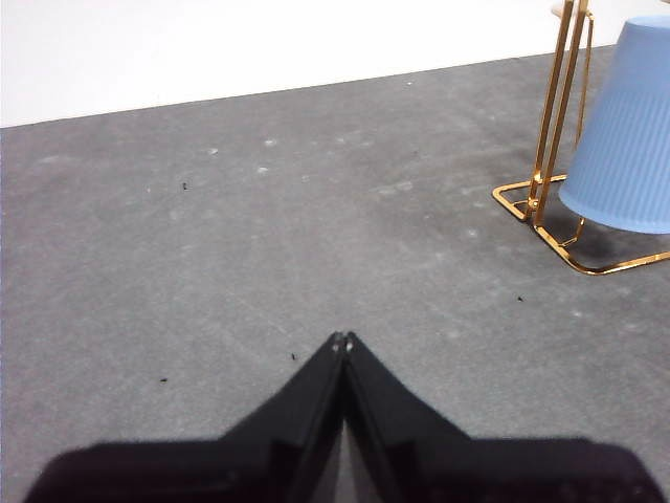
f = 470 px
Prompt: farther from camera: point (559, 414) than point (296, 147)? Write 1 for yes and 0 for no.
Response: 0

Prompt: Quick one: depth of point (19, 481), in cm? Just the number.
Response: 22.2

Prompt: What's the camera-distance offset of point (151, 301) beyond point (222, 371), in cm? Just the number.
Response: 5.3

Prompt: At what distance from the camera does point (523, 234) appear, in cm? Just the number.
Response: 35.9

Prompt: Find the depth of point (238, 278). Measure in cm. Just the number.
Response: 33.8

